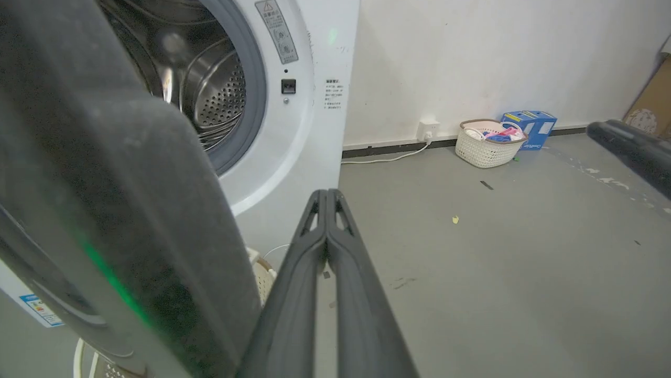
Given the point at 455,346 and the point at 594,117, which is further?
the point at 594,117

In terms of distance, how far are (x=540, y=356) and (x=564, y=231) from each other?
21.19 inches

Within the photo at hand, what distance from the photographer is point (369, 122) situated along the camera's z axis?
109.7cm

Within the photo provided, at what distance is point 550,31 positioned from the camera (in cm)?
112.3

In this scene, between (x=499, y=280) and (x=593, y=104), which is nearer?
(x=499, y=280)

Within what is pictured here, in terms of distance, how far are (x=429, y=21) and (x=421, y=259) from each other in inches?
33.53

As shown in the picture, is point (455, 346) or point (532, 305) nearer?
point (455, 346)

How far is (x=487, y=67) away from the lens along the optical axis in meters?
1.13

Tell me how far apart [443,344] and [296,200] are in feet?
1.52

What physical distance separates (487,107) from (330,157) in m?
1.19

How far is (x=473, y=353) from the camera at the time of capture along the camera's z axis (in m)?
0.55

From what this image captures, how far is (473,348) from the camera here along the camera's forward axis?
1.827 ft

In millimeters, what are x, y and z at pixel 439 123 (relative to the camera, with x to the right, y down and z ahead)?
(515, -295, 1221)

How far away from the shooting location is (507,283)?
0.70 metres

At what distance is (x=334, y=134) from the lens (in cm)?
44.0

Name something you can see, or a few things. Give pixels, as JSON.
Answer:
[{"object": "perforated steel drum", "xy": [220, 95]}]

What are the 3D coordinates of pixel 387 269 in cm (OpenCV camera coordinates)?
(15.3, 23.7, 71.1)

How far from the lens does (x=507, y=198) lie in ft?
3.34
